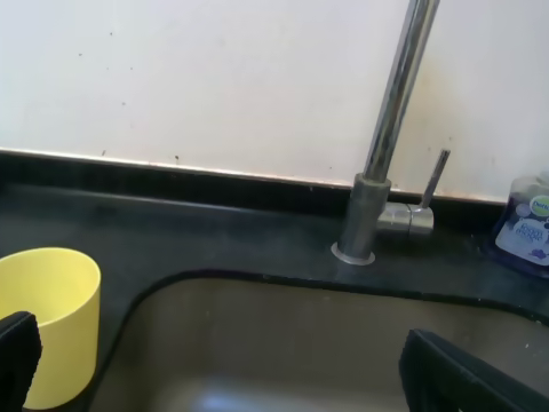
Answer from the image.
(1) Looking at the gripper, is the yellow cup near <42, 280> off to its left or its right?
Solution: left
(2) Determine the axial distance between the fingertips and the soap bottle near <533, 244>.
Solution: approx. 25.8 centimeters
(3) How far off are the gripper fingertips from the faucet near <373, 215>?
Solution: approx. 32.1 centimeters
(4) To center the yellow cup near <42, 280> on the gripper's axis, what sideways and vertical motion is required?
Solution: left by 12.6 centimeters / down by 9.3 centimeters
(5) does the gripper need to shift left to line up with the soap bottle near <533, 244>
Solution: nope
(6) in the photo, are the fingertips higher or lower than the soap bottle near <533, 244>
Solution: lower
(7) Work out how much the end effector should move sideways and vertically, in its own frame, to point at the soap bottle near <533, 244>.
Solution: right by 32.3 centimeters / down by 14.2 centimeters
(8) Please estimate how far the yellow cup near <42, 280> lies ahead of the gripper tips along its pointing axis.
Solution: approx. 12.9 centimeters
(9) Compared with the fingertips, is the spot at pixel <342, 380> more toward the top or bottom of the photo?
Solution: bottom
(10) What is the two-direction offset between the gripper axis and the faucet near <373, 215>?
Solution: right by 15.0 centimeters / down by 11.1 centimeters
